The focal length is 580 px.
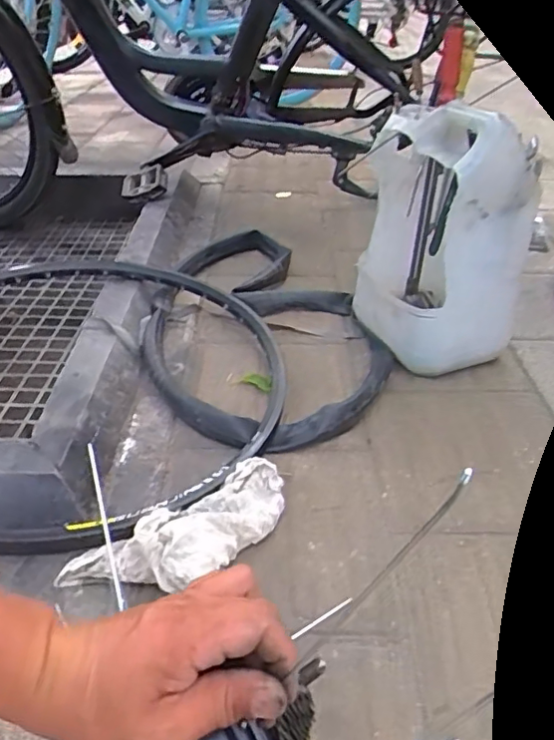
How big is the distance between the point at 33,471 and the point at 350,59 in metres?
1.09

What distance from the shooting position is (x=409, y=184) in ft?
2.81

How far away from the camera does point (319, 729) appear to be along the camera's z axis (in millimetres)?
461

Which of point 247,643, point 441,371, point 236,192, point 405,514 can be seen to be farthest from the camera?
point 236,192

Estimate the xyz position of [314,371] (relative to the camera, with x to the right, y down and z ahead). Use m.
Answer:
(0.056, 0.002, 0.870)

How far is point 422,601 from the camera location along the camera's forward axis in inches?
21.45

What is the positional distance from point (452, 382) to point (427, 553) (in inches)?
11.91

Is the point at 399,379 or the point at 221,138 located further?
the point at 221,138

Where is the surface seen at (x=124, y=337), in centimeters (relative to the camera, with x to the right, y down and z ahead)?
(-22.6, -4.8, 85.6)

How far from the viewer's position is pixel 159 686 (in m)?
0.29

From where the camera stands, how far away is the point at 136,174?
4.452ft

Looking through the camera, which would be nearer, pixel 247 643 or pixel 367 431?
pixel 247 643

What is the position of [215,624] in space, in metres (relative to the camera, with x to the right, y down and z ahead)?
(-0.032, 0.133, 0.303)

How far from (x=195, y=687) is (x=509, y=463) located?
1.648 feet

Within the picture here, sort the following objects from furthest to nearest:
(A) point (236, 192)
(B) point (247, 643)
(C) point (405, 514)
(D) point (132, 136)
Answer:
(D) point (132, 136) > (A) point (236, 192) > (C) point (405, 514) > (B) point (247, 643)

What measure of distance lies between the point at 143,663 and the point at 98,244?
1.27 m

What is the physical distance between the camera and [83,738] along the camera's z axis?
0.959 ft

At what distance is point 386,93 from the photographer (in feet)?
4.36

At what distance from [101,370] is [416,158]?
520 millimetres

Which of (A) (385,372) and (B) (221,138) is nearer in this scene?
(A) (385,372)

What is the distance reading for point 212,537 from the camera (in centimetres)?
54.5

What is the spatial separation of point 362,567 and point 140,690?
1.069ft

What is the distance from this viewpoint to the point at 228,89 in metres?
1.32
